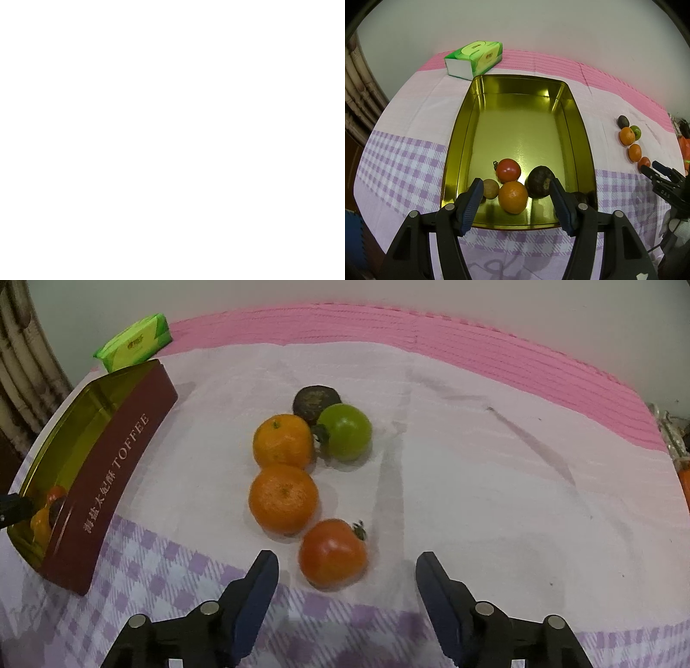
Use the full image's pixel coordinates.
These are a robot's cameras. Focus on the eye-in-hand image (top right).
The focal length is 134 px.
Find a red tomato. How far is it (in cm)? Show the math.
Position in the image: (508, 174)
Endpoints: (496, 174), (520, 166)
Apparent span = sqrt((520 - 496)^2 + (174 - 166)^2) = 25 px
Real span: about 3.1 cm
Distance from the camera = focal length * real span / apparent span = 134 * 3.1 / 25 = 16.6 cm
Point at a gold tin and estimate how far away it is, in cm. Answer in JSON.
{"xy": [517, 90], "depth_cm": 25.0}
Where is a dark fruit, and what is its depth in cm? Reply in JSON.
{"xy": [540, 181], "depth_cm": 15.3}
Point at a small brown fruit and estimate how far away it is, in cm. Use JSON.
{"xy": [491, 189], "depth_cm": 15.3}
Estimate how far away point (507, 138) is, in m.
0.209
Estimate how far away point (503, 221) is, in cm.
15.4
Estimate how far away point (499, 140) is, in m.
0.208
